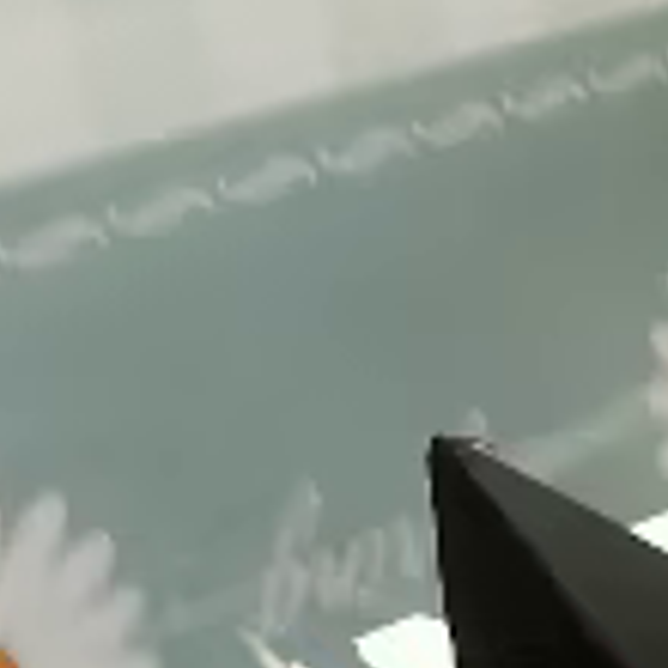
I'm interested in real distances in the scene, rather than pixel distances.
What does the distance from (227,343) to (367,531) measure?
0.261 feet

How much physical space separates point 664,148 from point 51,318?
0.224 metres

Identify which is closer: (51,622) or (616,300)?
(51,622)

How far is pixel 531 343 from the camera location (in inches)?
18.99

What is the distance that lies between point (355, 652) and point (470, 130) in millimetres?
166

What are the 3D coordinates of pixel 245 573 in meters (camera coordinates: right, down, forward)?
(-0.026, 0.071, 0.436)

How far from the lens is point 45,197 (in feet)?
1.262

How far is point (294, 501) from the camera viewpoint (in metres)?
0.441

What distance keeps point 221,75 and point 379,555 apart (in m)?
0.158

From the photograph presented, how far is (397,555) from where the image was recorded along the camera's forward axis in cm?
46.5

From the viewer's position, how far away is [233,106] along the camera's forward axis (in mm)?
411

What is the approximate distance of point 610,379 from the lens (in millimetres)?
503

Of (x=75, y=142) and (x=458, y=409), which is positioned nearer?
(x=75, y=142)

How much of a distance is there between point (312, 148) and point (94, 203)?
0.071 meters

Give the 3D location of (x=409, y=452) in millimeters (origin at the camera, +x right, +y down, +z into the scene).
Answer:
(23, 37, 462)

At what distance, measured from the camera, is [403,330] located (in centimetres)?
45.5

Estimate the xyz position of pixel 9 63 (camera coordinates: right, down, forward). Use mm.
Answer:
(-85, -71, 373)

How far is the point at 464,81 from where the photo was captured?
453mm

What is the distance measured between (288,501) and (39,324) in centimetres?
9.8

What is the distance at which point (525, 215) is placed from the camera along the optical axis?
474 millimetres
